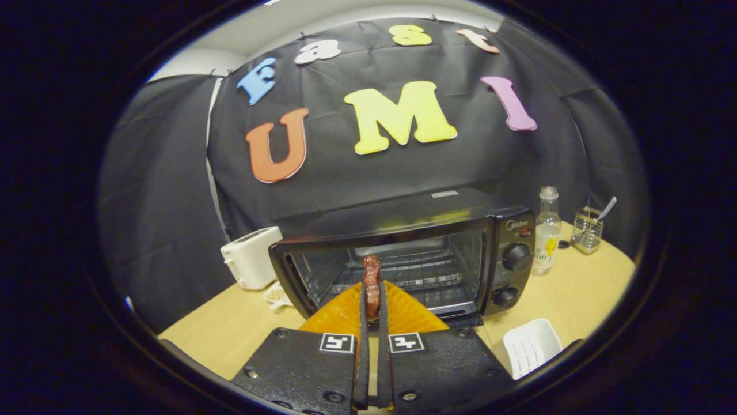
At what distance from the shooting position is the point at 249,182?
630mm

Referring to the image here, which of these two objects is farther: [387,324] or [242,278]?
[242,278]

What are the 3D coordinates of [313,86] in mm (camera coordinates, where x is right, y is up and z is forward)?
(-230, 576, 561)

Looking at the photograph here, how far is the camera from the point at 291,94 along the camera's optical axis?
562mm

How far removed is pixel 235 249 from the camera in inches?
15.73

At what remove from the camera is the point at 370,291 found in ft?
0.392

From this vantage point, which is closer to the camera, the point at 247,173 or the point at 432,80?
the point at 432,80

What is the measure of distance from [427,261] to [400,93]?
627 mm

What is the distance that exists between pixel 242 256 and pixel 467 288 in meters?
0.536

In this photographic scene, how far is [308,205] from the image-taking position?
0.622m

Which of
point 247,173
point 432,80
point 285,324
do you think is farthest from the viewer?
point 247,173

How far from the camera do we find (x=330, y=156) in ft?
1.967

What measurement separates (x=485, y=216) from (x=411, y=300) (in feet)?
0.419

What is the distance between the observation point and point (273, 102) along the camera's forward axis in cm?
56.0

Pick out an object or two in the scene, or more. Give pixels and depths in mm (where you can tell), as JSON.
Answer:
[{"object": "white tray", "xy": [530, 346]}, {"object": "wire rack", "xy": [426, 271]}, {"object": "clear bottle", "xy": [546, 228]}, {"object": "wire holder", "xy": [587, 231]}, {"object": "black electric oven", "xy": [512, 231], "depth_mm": 157}, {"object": "white toaster", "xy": [250, 266], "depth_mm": 416}]

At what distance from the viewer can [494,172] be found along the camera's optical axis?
507 mm

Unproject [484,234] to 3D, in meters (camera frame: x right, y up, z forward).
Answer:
(0.131, -0.030, 0.181)

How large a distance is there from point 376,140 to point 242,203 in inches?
23.85
